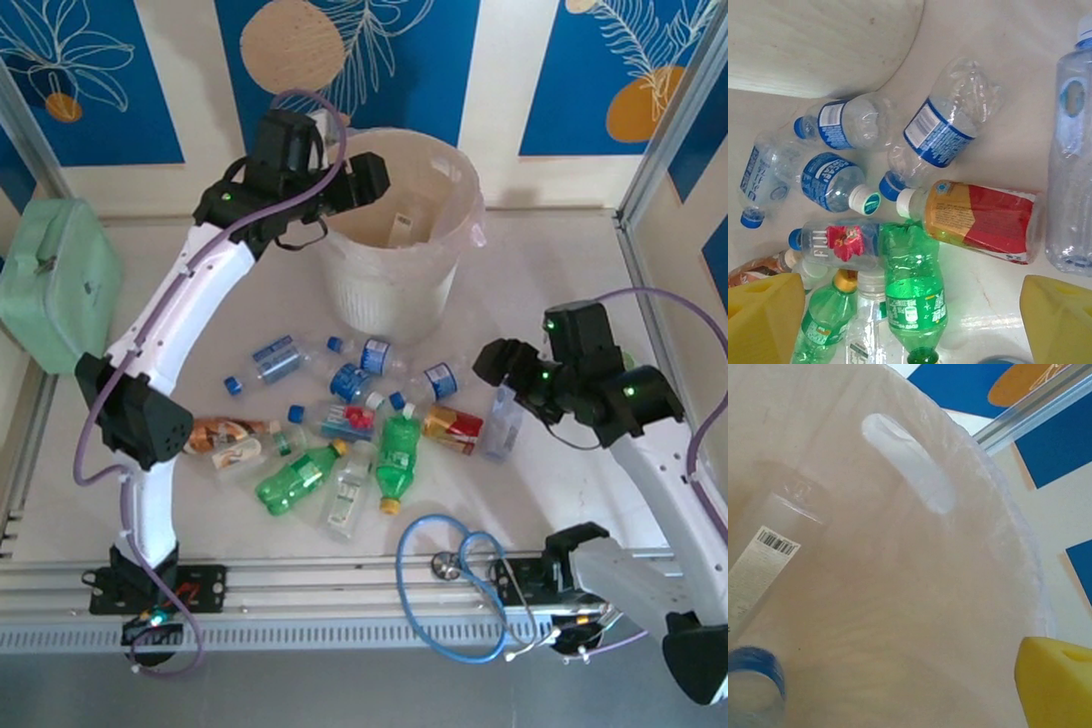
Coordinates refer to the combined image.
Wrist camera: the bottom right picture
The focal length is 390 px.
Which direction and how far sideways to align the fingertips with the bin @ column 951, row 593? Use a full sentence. Compared with the fingertips, the bin @ column 951, row 593 sits off to the side by 6.5 centimetres right.
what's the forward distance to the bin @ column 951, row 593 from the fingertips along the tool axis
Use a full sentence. Looking down the gripper's axis, the fingertips are behind the bin @ column 951, row 593 by 14.6 centimetres.
